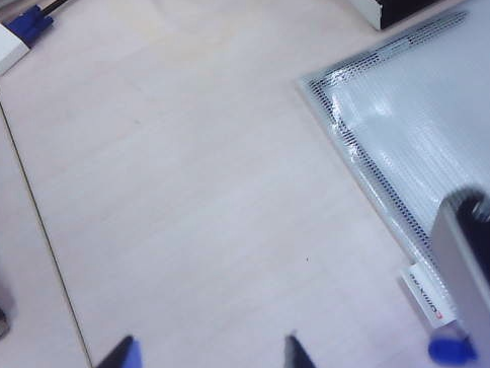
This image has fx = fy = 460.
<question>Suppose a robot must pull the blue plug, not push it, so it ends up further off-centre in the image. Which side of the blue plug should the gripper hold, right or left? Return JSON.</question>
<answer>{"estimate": "left"}</answer>
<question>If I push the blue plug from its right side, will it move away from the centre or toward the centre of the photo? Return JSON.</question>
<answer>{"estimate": "away from the centre"}</answer>
